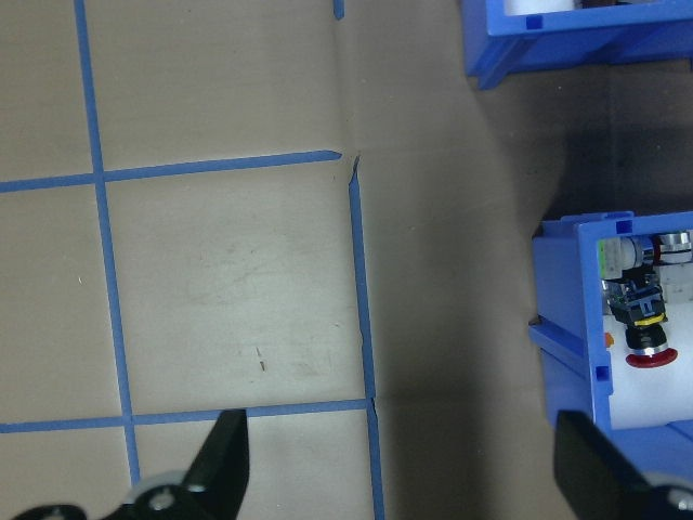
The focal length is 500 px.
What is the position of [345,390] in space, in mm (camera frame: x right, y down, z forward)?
(-5, 126, 484)

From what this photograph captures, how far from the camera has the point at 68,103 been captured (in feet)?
1.555

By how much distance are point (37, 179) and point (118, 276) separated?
0.121m

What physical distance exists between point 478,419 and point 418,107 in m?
0.300

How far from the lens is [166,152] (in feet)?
1.553

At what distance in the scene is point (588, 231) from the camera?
0.332 metres

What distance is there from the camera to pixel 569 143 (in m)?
0.457

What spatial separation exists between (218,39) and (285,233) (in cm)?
18.9

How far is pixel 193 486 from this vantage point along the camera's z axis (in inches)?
4.17

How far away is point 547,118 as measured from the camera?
1.496ft

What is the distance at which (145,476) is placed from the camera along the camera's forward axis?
49.9cm

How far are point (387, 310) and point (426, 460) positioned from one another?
0.152 m

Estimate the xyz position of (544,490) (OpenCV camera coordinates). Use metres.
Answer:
(0.186, 0.222, 0.483)

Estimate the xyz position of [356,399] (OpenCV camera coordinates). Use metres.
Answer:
(0.006, 0.134, 0.484)

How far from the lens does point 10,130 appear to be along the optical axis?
1.570 ft

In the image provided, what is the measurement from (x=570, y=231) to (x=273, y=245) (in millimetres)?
258

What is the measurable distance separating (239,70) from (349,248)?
0.194 metres

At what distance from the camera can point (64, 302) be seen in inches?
19.25
